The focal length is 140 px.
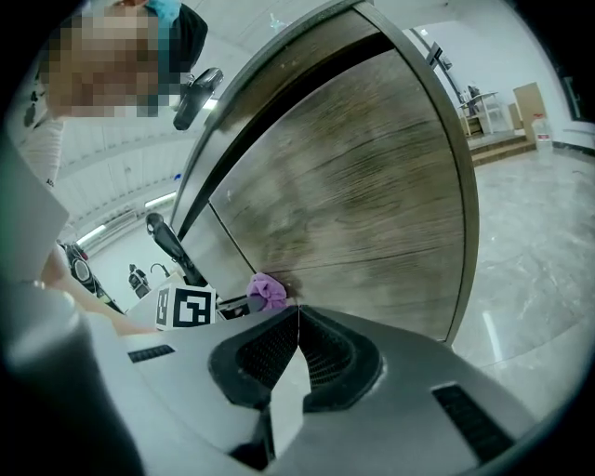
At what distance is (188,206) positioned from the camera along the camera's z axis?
310mm

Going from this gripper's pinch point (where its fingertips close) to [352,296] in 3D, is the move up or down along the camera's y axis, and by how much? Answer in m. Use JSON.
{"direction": "down", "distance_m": 0.041}

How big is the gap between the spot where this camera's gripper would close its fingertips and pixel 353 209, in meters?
0.118

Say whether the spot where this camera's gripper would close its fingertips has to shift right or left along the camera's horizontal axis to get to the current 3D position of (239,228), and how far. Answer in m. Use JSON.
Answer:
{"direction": "left", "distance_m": 0.104}

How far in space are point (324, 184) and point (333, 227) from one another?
0.053 m

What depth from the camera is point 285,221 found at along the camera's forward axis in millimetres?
201

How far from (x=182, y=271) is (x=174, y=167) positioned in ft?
11.061

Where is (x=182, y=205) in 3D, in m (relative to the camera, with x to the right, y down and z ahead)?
(-0.322, -0.092, 0.325)

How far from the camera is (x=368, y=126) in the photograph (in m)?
0.102

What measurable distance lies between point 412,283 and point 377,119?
19.7cm

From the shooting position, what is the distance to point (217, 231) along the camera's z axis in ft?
0.989

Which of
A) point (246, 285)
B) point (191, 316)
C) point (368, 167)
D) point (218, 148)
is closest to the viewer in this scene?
point (368, 167)

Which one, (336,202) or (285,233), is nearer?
(336,202)

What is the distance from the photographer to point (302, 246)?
0.688ft

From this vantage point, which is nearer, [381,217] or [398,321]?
[381,217]

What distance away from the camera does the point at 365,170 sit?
4.87 inches

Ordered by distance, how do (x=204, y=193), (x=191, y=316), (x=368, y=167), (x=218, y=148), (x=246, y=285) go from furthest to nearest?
1. (x=246, y=285)
2. (x=204, y=193)
3. (x=218, y=148)
4. (x=191, y=316)
5. (x=368, y=167)

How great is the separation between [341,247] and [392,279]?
0.085m

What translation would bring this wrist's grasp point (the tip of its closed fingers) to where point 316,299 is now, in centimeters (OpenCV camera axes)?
(4.4, 6.6, 15.4)

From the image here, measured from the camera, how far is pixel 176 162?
2573mm

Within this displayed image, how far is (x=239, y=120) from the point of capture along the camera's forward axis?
0.476 feet

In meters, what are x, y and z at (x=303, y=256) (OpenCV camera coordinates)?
(0.009, 0.027, 0.219)

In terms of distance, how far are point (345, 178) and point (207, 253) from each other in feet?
1.391

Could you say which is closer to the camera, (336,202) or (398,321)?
(336,202)

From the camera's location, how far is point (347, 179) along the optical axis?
0.137 metres

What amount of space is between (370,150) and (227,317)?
29.1 cm

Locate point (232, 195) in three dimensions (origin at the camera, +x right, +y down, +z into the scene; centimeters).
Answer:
(-11.1, -7.4, 22.4)
